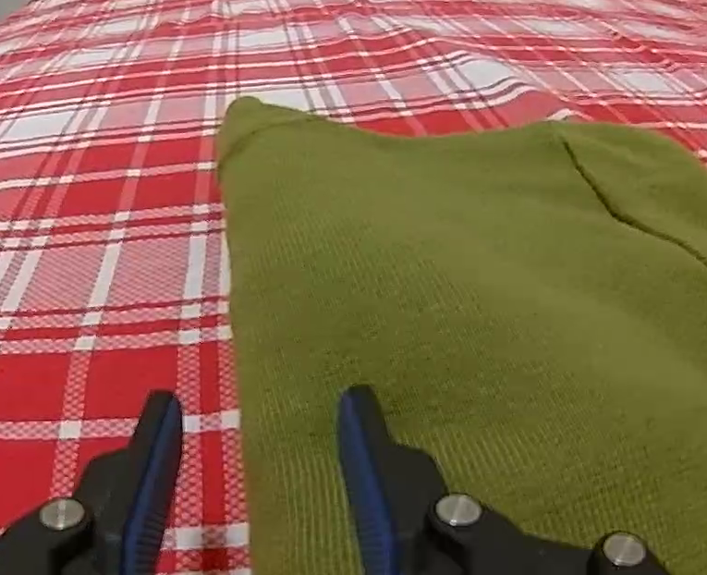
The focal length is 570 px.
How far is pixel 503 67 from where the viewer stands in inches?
16.12

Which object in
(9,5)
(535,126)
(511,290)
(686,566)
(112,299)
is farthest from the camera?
(9,5)

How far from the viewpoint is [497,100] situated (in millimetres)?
361

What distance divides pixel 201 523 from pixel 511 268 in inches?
4.42

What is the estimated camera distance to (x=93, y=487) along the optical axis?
8.0 centimetres

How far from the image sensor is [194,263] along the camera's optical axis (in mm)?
224

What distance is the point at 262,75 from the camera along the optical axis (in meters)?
0.407

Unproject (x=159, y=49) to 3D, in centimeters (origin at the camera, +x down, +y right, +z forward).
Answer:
(-22.3, -17.6, 47.2)

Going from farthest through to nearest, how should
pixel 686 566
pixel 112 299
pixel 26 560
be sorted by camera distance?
pixel 112 299
pixel 686 566
pixel 26 560

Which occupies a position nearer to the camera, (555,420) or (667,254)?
(555,420)

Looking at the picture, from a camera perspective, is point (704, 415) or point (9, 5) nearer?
point (704, 415)

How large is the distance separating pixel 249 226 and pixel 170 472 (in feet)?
0.346

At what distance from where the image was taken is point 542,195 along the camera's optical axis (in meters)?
0.201

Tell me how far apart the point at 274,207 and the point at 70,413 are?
0.096 m

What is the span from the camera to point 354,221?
6.84 inches

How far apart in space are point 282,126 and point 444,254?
0.364 feet

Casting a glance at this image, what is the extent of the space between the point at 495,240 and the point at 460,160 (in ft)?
0.200

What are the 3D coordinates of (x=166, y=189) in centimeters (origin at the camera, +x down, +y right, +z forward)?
(-5.0, -9.3, 27.1)

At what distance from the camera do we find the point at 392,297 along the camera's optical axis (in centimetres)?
15.0

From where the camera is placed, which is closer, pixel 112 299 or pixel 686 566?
pixel 686 566

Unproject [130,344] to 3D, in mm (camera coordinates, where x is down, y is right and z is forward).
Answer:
(21, -78, 187)

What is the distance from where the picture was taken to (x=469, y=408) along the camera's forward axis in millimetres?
126

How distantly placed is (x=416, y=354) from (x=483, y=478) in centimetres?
3.6
